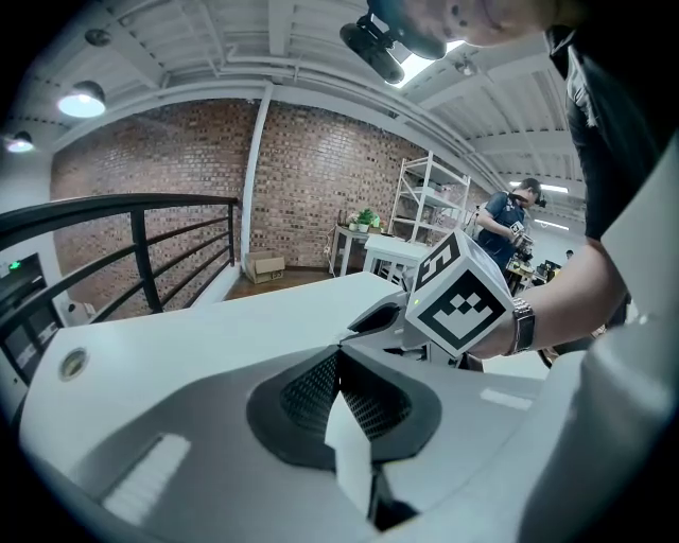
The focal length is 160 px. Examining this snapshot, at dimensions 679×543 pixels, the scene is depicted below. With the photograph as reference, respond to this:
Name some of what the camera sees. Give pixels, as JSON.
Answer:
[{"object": "person", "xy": [504, 226]}]

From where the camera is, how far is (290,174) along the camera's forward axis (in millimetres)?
1854

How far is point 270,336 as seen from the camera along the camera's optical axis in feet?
0.69

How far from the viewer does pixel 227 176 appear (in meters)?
1.61

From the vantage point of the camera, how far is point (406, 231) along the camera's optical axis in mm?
2646

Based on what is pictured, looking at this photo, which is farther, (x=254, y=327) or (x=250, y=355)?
(x=254, y=327)

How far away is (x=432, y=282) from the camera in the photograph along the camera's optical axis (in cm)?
11.6

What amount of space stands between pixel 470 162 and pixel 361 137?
7.754 feet

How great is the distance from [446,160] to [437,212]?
3.489ft

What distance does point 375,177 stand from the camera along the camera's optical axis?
219.1cm

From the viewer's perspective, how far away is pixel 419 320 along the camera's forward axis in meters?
0.12

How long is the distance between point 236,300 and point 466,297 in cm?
33.5

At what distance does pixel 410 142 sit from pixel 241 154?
2.52m

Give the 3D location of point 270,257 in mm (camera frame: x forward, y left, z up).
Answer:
(2054, 959, 164)

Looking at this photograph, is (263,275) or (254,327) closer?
(254,327)

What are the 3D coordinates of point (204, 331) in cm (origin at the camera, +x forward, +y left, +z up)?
(18.3, 20.0, -9.1)

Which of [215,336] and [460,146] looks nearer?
[215,336]

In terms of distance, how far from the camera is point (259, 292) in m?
1.65
